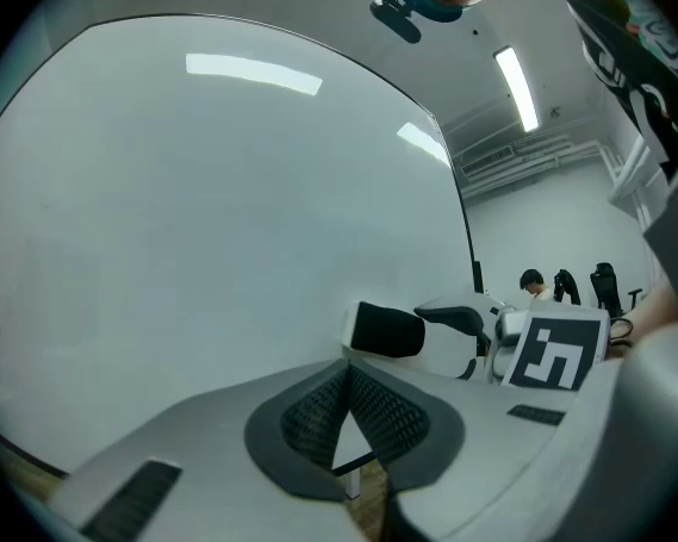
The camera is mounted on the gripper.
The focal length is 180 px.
Question: From this vantage point, how far off is the eraser near <386, 330>? Use mm. Just the number.
Answer: 191

Question: From this vantage point, how far off is the whiteboard near <206, 204>? Use mm. Just the number.
Answer: 148

Question: From this vantage point, how far off is the surface at <452, 148>? Use mm. Just the number.
Answer: 2353

Question: From this vantage point, how far off is the surface at <512, 213>? Use mm. Just the number.
Answer: 2222

Question: From this vantage point, how far off is the surface at <192, 187>? Use mm. Just the number.
Answer: 142

Question: From this vantage point, how far off is the surface at <471, 315>? Use mm. Just the number.
Answer: 168

